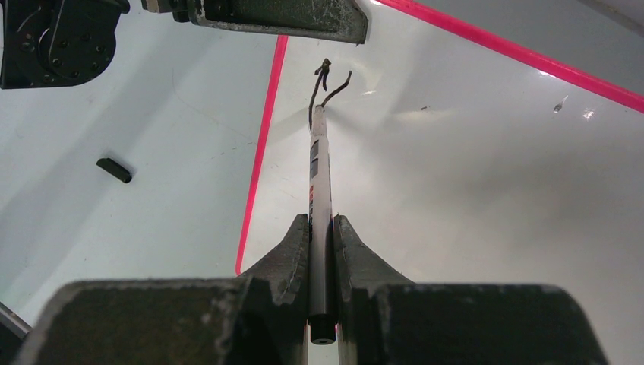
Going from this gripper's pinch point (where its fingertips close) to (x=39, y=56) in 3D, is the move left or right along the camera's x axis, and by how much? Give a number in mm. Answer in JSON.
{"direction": "left", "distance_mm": 169}

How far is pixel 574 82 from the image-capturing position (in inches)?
5.83

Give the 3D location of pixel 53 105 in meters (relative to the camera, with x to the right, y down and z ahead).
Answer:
(-0.335, -0.097, 0.398)

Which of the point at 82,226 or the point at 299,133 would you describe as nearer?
the point at 299,133

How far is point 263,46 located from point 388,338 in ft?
1.410

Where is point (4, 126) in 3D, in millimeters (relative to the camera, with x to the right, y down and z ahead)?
(-390, -70, 395)

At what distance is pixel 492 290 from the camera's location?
1.33 inches

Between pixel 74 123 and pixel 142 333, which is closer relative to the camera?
pixel 142 333

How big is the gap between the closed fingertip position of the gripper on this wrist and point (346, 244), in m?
0.046

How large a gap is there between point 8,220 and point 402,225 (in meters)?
0.450

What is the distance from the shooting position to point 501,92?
0.526 feet

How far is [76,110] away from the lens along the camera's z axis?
15.64 inches

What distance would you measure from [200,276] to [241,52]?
0.900 feet

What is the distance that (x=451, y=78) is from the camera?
16.4 cm

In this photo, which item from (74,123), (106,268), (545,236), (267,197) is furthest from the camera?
(74,123)

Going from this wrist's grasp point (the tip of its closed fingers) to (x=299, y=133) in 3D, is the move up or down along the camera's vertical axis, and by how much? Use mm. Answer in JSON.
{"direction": "up", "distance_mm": 49}

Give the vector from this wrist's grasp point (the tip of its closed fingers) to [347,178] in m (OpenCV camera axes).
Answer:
(0.016, -0.021, 0.068)

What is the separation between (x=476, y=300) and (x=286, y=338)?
0.039 m

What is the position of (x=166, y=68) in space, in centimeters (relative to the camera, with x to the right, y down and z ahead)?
(-19.7, -14.4, 40.5)

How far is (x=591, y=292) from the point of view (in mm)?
209

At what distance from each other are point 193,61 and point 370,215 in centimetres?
31.8

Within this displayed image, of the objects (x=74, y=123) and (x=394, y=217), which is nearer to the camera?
(x=394, y=217)

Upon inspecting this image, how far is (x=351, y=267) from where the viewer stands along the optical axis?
0.086 meters

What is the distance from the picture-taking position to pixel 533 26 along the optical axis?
420 millimetres

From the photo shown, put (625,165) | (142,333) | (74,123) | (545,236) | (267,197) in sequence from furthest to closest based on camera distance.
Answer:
(74,123), (267,197), (545,236), (625,165), (142,333)

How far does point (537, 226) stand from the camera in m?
0.195

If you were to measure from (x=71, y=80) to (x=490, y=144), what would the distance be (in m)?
0.266
